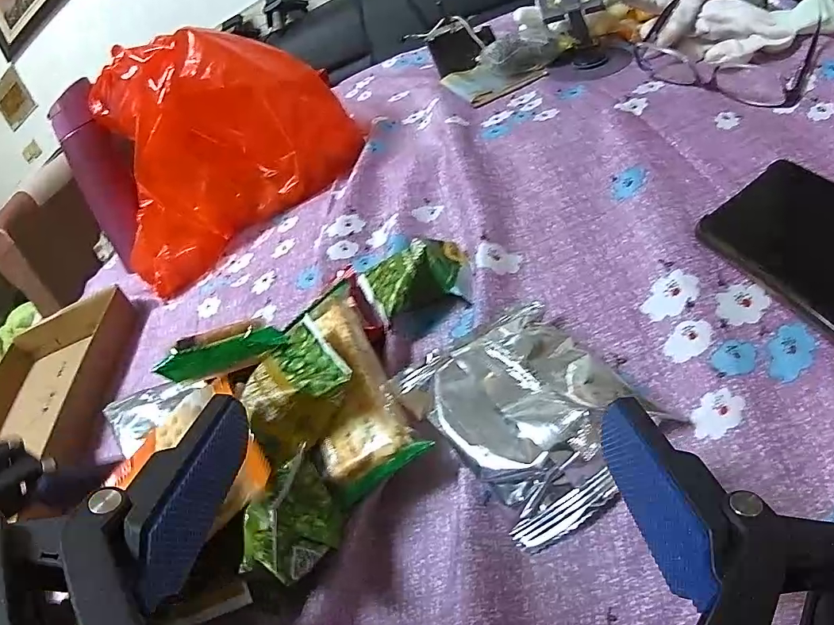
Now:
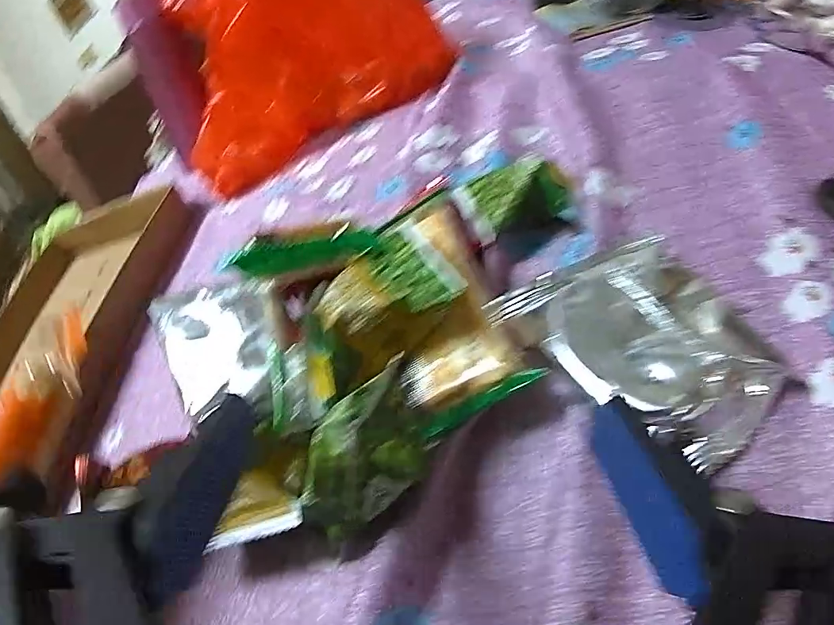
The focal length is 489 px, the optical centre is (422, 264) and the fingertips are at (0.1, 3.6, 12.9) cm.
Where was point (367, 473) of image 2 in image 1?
[290, 541]
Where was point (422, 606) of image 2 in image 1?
out of view
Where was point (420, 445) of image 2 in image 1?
[335, 514]
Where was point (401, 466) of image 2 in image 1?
[320, 533]
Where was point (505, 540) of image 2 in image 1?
[416, 588]
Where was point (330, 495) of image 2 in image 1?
[262, 563]
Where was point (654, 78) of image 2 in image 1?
[546, 138]
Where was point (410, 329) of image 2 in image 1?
[314, 414]
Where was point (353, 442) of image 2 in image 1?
[277, 516]
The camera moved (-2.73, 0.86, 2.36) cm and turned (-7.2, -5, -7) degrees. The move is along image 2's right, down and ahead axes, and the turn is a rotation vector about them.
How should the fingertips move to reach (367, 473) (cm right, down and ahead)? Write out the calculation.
Same point in image 1: (290, 541)
Lens distortion: too large to triangulate
Estimated depth ≈ 13.9 cm
Right of the camera ≈ -1.7 cm
Down from the camera ≈ 6.4 cm
From the fingertips = (right, down, depth) − fingertips = (-1.7, 6.4, 13.9) − (0.1, 3.6, 12.9) = (-1.8, 2.8, 1.0) cm
If I closed now, would that point be between the fingertips? no
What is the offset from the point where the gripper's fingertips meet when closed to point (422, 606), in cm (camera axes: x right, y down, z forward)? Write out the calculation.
Same point in image 1: out of view, so can't triangulate
Estimated depth ≈ 12.0 cm
Right of the camera ≈ 0.0 cm
Down from the camera ≈ 10.2 cm
From the fingertips = (right, down, depth) − fingertips = (0.0, 10.2, 12.0) − (0.1, 3.6, 12.9) = (-0.1, 6.6, -0.9) cm
If I closed now, would that point be between the fingertips? no
